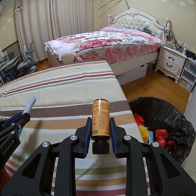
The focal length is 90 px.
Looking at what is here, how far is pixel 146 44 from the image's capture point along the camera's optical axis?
0.986m

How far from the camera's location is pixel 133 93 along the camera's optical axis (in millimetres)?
1156

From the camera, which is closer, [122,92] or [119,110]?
[119,110]

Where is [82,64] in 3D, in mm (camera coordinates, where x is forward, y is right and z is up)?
(375, -66, 140)

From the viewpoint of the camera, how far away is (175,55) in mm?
1049

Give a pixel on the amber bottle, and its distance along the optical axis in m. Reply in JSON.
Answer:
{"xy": [100, 119], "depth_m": 0.107}

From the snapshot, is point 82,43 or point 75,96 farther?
point 82,43

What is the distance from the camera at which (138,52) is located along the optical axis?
99.7 centimetres

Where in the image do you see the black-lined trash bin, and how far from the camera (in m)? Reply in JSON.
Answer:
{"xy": [168, 114], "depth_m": 0.273}

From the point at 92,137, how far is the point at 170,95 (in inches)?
57.39

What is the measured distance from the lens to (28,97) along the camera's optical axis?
253 millimetres

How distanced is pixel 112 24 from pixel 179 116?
9.882 ft

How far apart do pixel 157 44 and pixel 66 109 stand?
160.5cm

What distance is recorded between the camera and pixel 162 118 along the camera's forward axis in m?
0.284

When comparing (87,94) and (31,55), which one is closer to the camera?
(87,94)

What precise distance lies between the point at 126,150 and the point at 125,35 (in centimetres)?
163.2

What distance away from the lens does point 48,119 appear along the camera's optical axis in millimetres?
189

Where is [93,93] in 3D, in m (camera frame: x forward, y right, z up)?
(0.237, -0.011, 0.011)

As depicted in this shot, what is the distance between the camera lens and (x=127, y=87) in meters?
1.249
